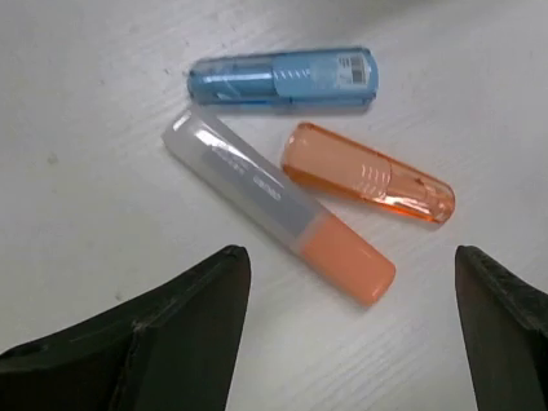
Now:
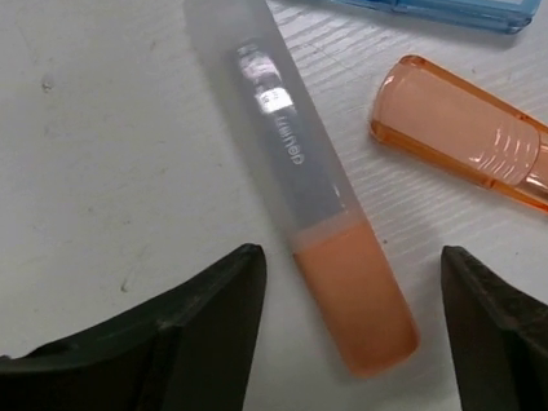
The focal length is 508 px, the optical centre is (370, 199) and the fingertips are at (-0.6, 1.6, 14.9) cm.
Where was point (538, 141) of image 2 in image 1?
[390, 169]
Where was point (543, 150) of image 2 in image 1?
[394, 175]
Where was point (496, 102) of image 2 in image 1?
[362, 147]
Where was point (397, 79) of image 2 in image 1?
[296, 139]
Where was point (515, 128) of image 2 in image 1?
[374, 162]
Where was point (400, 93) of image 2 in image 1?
[300, 148]
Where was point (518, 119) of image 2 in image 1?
[376, 156]
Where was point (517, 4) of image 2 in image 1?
[365, 88]
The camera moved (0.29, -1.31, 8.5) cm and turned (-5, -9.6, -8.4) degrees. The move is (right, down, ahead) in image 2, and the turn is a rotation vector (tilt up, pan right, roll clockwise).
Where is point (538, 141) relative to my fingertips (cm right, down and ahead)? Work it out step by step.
In image 1: (390, 169)
Lens distortion: small
Without the rotation = (390, 169) rotated by (5, 9.6, 8.4) degrees = (485, 133)
Parallax in x = 485 - 538 = -53 px
Pixels from centre = 485 - 370 = 115 px
Depth = (focal length * move right - pixels from centre * move ahead) / parallax = (508 * 0.29 - 115 * 8.5) / (-53) = (147.32 - 977.5) / (-53) = -830.18 / (-53) = 15.7 cm
Right of the camera = (x - centre x) * depth / focal length = (538 - 370) * 15.7 / 508 = 5.2 cm
Down from the camera = (y - centre y) * depth / focal length = (141 - 199) * 15.7 / 508 = -1.8 cm
Offset = (right, down, depth) - fingertips = (5.2, -1.8, 15.7) - (-0.6, 1.6, 14.9) = (5.8, -3.4, 0.8) cm
Would the fingertips close on that exact spot? no
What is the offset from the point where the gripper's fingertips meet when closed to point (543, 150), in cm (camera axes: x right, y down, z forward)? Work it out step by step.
In image 1: (394, 175)
Lens distortion: small
Without the rotation = (394, 175) rotated by (5, 9.6, 8.4) degrees = (488, 140)
Parallax in x = 488 - 543 = -55 px
Pixels from centre = 488 - 370 = 118 px
Depth = (focal length * move right - pixels from centre * move ahead) / parallax = (508 * 0.29 - 118 * 8.5) / (-55) = (147.32 - 1003) / (-55) = -855.68 / (-55) = 15.6 cm
Right of the camera = (x - centre x) * depth / focal length = (543 - 370) * 15.6 / 508 = 5.3 cm
Down from the camera = (y - centre y) * depth / focal length = (150 - 199) * 15.6 / 508 = -1.5 cm
Offset = (right, down, depth) - fingertips = (5.3, -1.5, 15.6) - (-0.6, 1.6, 14.9) = (5.9, -3.1, 0.7) cm
Would the fingertips close on that exact spot? no
